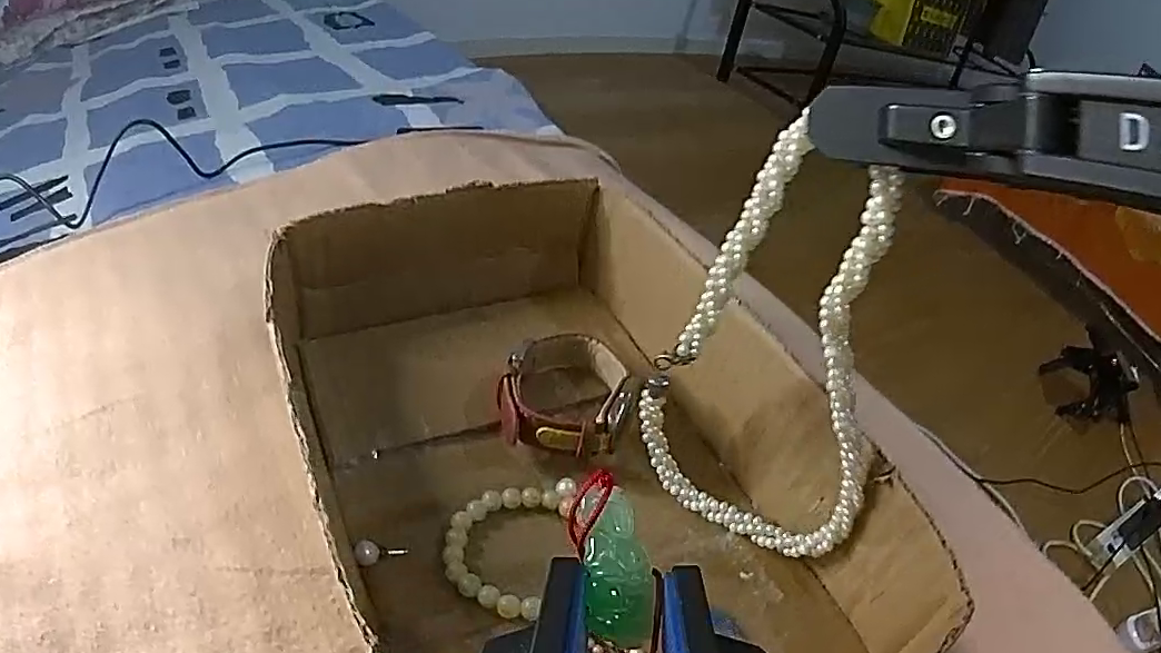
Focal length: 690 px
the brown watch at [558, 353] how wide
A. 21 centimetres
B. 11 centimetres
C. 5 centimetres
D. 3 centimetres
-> C.
